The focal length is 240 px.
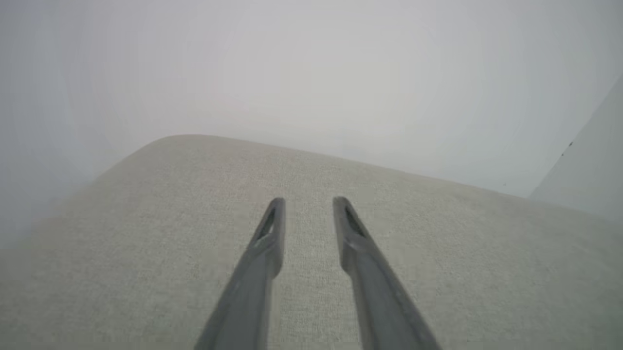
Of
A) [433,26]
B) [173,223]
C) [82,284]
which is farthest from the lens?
[433,26]

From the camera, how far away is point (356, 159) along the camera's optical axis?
666mm

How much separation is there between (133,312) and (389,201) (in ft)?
1.054

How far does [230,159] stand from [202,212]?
141mm

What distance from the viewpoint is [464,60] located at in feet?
1.776

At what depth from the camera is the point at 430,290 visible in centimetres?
23.5

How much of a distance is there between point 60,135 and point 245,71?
1.816ft

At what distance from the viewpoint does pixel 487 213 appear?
385 millimetres

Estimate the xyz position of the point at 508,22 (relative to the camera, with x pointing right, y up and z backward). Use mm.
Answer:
(432, 311, -493)

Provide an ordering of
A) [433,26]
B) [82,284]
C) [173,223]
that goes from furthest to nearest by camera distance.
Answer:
1. [433,26]
2. [173,223]
3. [82,284]

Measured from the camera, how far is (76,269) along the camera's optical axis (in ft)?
0.670

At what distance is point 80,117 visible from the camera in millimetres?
603

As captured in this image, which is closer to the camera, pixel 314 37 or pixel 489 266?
pixel 489 266

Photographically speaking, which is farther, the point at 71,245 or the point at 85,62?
the point at 85,62

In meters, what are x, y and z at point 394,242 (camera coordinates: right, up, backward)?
(0.103, -0.092, -0.283)

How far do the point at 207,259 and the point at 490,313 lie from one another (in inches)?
11.21

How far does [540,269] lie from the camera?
0.286 meters

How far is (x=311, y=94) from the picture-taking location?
22.87 inches

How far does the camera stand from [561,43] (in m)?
0.511

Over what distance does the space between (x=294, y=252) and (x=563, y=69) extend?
777 mm

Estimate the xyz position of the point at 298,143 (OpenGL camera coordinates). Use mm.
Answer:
(-29, 62, -641)

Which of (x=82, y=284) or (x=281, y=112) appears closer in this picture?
(x=82, y=284)

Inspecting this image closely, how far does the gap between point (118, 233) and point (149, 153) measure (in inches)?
7.81
